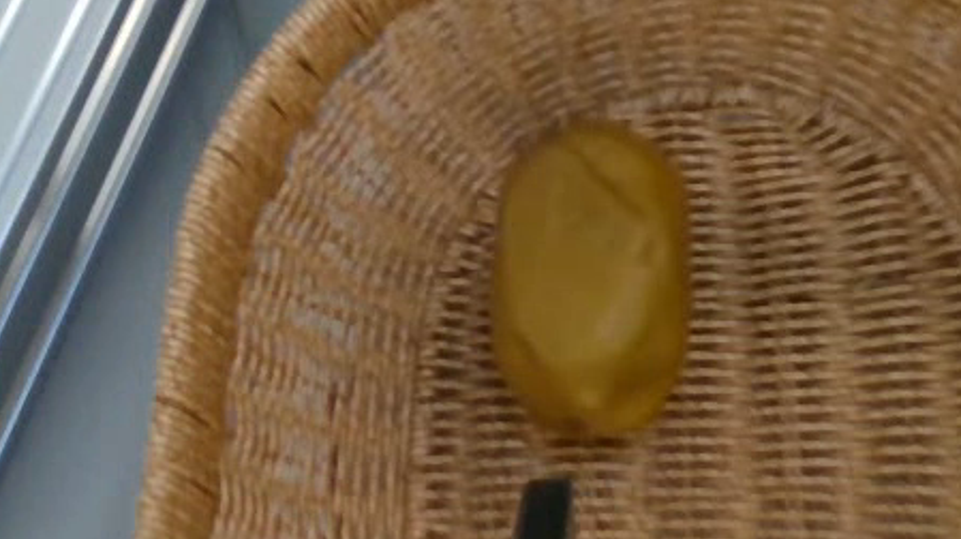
| the potato long side | 3.4 inches. |
| the potato span across | 2.0 inches. |
| distance from camera to the potato | 13.0 inches. |
